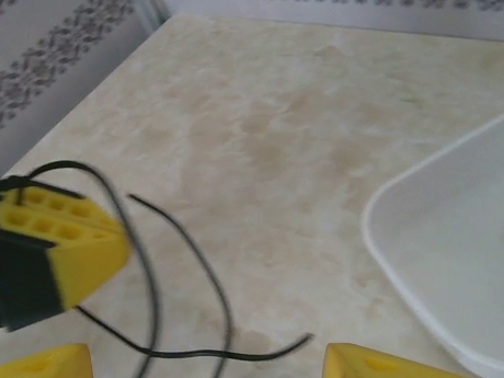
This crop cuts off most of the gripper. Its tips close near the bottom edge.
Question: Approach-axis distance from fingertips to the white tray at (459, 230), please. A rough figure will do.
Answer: 9 inches from the fingertips.

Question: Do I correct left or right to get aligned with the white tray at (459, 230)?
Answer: Pretty sure it's right.

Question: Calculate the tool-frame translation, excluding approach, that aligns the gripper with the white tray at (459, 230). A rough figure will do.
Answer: Shift 8 inches right and 4 inches down.

